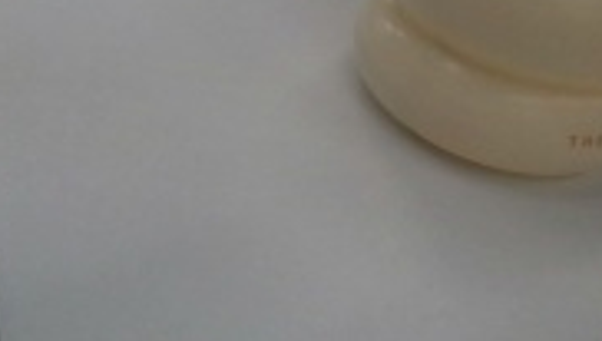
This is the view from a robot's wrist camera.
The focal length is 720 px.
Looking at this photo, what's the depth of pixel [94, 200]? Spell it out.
eight inches
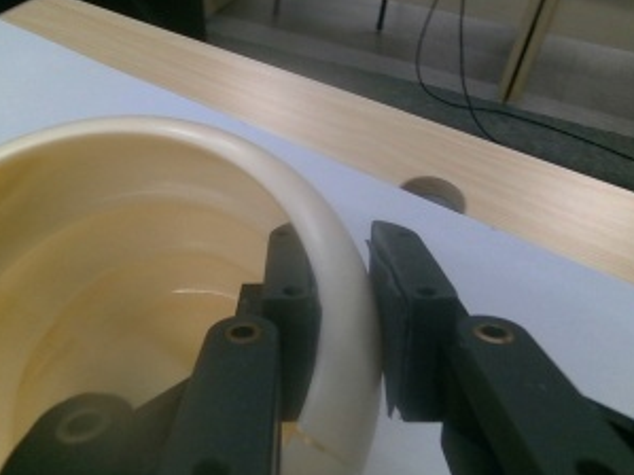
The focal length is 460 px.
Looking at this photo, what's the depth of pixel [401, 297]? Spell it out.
three inches
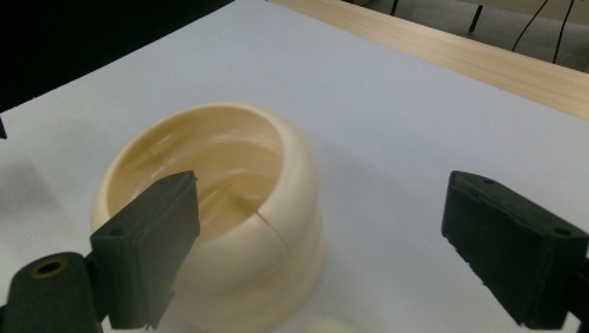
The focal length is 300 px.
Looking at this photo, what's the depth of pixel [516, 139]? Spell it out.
nine inches
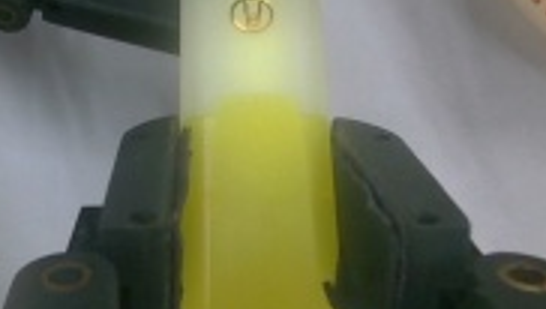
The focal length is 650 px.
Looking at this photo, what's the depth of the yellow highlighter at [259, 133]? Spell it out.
three inches
